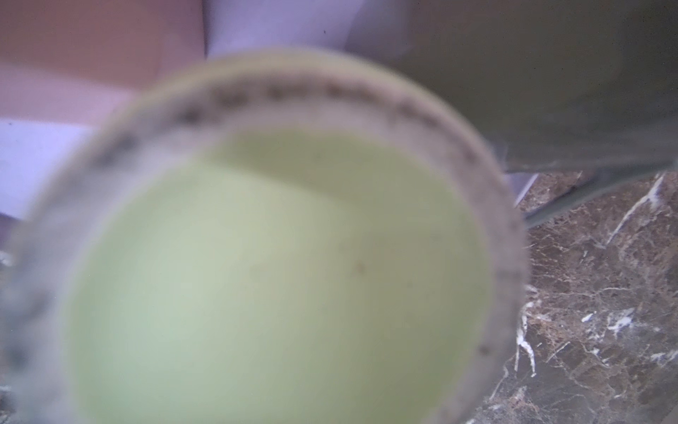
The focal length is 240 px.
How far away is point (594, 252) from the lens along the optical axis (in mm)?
187

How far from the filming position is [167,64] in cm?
8.3

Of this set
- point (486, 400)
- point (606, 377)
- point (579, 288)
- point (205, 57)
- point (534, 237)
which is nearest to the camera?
point (205, 57)

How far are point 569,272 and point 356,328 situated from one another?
221 mm

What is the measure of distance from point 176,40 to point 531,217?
0.21 metres

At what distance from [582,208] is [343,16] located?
0.20 meters

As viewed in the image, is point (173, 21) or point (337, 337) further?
point (173, 21)

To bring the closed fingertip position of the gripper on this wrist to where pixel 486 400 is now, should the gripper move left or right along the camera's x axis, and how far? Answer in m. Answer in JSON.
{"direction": "right", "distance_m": 0.136}

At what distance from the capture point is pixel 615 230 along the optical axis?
0.604ft

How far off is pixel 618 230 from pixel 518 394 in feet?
0.52

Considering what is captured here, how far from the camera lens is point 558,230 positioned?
6.80 inches

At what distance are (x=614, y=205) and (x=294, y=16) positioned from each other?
0.817ft

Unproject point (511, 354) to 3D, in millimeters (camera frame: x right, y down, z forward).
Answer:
(148, 116, 204)

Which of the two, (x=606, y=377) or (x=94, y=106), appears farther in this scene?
(x=606, y=377)

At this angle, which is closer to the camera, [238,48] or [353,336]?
[353,336]

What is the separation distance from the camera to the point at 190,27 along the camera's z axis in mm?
89

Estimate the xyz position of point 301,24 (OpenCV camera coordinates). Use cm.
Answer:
(-1.7, -7.7, 10.5)

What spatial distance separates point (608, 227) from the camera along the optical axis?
0.18 m

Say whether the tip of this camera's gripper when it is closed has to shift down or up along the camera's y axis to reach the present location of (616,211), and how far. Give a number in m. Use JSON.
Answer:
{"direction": "up", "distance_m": 0.050}

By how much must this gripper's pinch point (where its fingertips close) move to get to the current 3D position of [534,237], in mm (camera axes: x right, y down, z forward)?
(141, -32, 76)

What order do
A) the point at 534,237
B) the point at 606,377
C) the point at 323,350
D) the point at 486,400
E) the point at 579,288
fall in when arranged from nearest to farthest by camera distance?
1. the point at 323,350
2. the point at 534,237
3. the point at 579,288
4. the point at 486,400
5. the point at 606,377

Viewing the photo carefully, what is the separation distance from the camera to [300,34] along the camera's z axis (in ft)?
0.35

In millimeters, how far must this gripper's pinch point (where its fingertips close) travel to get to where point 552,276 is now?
192

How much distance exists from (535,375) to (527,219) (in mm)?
156

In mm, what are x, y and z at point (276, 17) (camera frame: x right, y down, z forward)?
(-27, -78, 103)

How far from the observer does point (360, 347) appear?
6.0 cm

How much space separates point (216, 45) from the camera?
0.10 metres
